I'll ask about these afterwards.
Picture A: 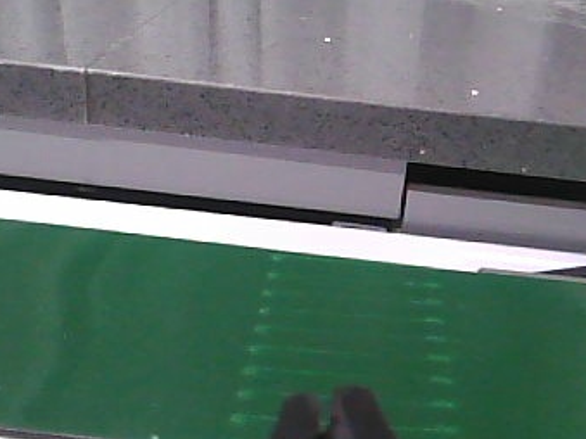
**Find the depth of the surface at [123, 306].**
Around 36.0 cm.

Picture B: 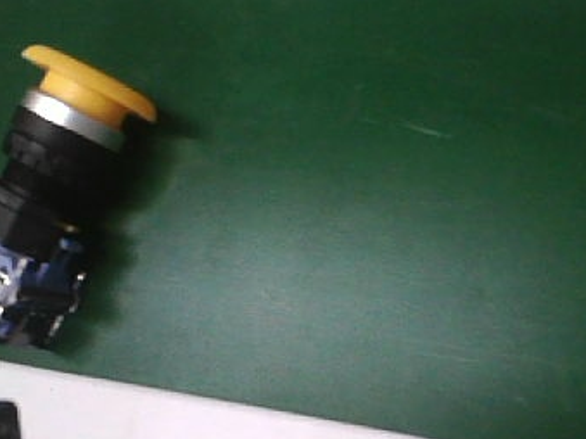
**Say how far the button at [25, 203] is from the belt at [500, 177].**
Around 12.3 cm.

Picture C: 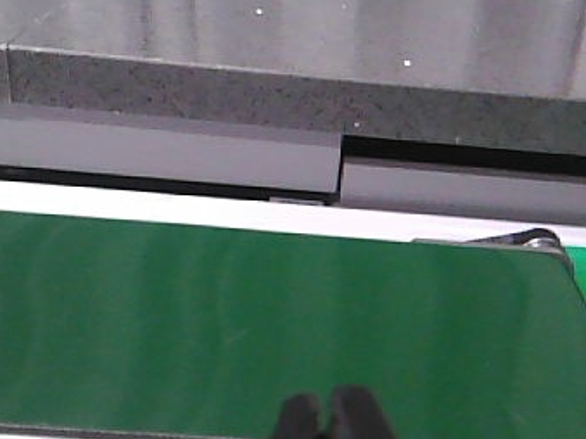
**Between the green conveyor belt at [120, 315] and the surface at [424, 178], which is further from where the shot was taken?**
The surface at [424, 178].

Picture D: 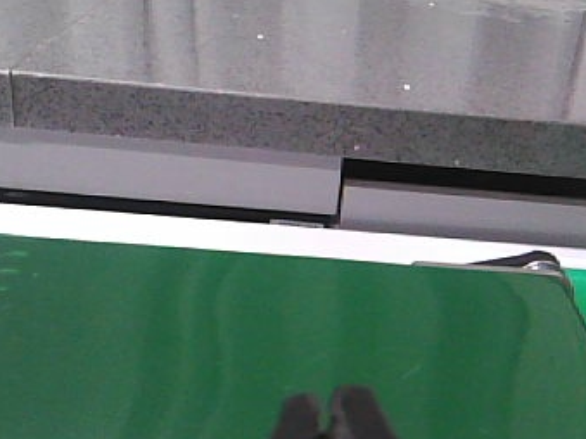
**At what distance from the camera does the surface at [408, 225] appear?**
Around 60.7 cm.

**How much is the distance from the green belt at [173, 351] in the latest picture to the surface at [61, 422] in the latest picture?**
Around 5.6 cm.

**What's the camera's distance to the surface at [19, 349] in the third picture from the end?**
Around 24.7 cm.

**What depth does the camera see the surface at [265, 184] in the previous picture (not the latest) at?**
Around 59.9 cm.

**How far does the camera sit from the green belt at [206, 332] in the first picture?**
Around 34.7 cm.

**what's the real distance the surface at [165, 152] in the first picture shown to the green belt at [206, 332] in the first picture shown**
Around 27.0 cm.

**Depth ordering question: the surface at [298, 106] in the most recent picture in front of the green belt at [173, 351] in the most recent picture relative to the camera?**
No.

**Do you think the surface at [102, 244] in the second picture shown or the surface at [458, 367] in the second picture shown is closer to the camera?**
The surface at [458, 367] in the second picture shown.

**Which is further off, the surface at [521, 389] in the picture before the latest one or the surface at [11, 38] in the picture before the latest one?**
The surface at [11, 38] in the picture before the latest one.

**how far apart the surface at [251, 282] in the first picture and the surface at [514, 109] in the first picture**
Around 26.7 cm.

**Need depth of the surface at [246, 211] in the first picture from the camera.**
Around 61.2 cm.

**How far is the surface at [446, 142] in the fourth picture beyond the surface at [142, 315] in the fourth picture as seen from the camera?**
Around 20.7 cm.

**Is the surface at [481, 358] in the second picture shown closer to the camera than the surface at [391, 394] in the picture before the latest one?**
Yes.

